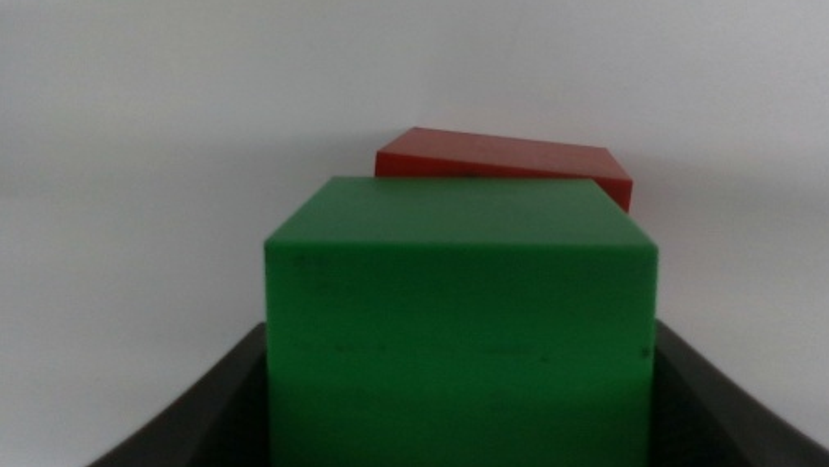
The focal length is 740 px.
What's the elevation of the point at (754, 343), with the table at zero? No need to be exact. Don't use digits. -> Zero millimetres.
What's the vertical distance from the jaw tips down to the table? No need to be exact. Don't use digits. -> Seventy-four millimetres.
